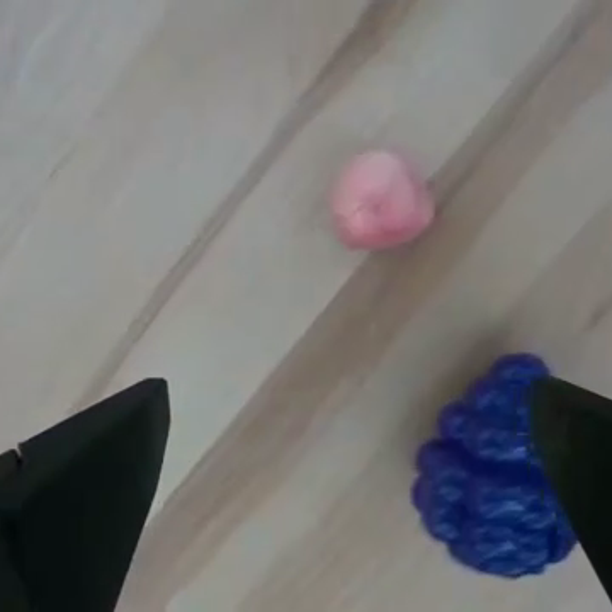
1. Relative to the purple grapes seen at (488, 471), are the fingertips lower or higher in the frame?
higher
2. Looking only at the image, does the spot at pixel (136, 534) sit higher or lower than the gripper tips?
lower
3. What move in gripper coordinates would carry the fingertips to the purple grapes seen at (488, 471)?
right: 41 millimeters, then down: 38 millimeters, then forward: 31 millimeters
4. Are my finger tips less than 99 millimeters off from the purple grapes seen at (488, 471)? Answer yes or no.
yes
